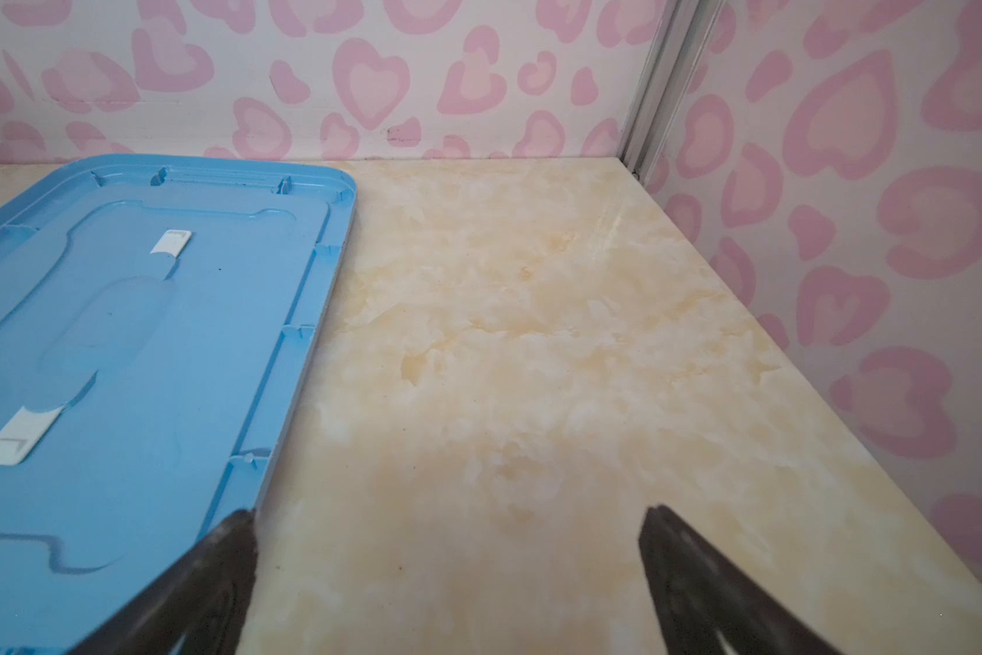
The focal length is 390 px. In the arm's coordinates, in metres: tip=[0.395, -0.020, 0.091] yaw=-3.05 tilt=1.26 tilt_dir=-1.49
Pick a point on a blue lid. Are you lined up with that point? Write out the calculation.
Blue lid: at (117, 333)
Where the gripper would land if it went straight down: (437, 609)
Error right in the picture ≈ -0.186 m
Error up in the picture ≈ 0.121 m
Picture right, in the arm's axes = (cos(yaw), sin(yaw)) = (cos(-3.05), sin(-3.05)) = (-0.996, -0.091)
Picture up, in the arm's axes = (-sin(yaw), cos(yaw)) = (0.091, -0.996)
Move = error right * picture right + error up * picture up = -0.186 * (-0.996, -0.091) + 0.121 * (0.091, -0.996) = (0.196, -0.104) m
Goal = tip + move = (0.395, -0.020) + (0.196, -0.104) = (0.591, -0.124) m
Distance to move = sqrt(0.196^2 + (-0.104)^2) = 0.222 m
Lined up (within 0.02 m)? 0.222 >= 0.02, so no
